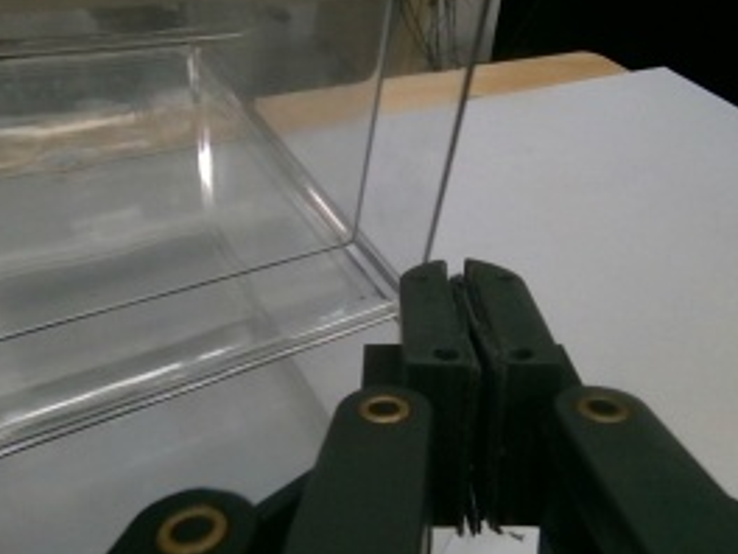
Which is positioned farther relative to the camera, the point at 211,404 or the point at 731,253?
the point at 731,253

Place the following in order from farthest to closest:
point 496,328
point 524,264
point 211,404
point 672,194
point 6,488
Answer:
point 672,194
point 524,264
point 211,404
point 6,488
point 496,328

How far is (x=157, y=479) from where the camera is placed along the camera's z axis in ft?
0.83

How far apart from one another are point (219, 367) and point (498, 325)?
3.72 inches

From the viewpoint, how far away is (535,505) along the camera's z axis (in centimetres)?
8.0

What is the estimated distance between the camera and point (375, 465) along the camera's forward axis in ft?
0.21

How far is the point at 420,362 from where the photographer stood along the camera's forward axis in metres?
0.08

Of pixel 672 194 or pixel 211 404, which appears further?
pixel 672 194

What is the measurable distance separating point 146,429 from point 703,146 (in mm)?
524

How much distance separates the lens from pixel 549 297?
0.36m

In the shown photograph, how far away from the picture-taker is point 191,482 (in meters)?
0.26

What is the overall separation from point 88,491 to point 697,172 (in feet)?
1.65

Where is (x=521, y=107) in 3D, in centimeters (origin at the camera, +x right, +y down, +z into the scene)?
(14.2, -15.7, 55.8)

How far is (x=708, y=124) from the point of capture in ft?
1.92

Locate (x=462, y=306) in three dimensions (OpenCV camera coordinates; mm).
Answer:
(15, 5, 98)

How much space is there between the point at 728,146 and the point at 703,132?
0.03m

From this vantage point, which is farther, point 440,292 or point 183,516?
point 440,292

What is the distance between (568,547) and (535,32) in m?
1.66

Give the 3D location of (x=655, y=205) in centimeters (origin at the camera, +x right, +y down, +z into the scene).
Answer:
(22.1, -5.5, 45.8)

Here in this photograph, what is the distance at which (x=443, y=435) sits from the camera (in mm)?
81

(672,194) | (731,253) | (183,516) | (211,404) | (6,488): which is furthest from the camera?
(672,194)

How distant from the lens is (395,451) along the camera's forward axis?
6.5cm

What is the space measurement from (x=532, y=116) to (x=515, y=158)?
8.4cm
